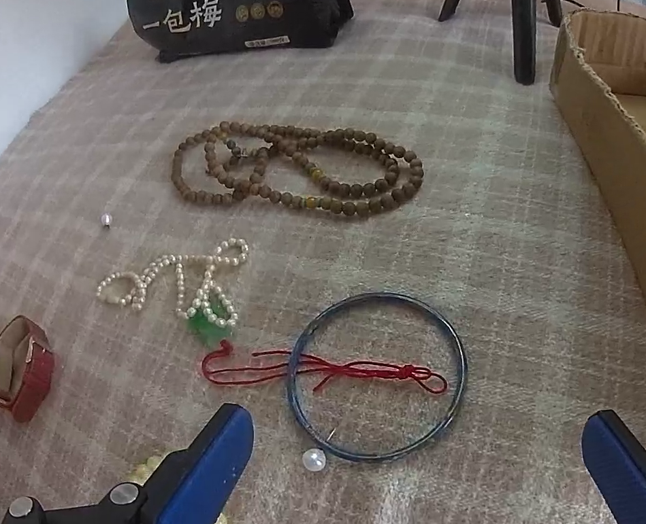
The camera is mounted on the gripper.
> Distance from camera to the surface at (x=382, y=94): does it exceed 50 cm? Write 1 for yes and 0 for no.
0
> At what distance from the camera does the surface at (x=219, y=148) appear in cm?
27.2 cm
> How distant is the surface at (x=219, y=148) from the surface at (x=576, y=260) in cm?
22.7 cm
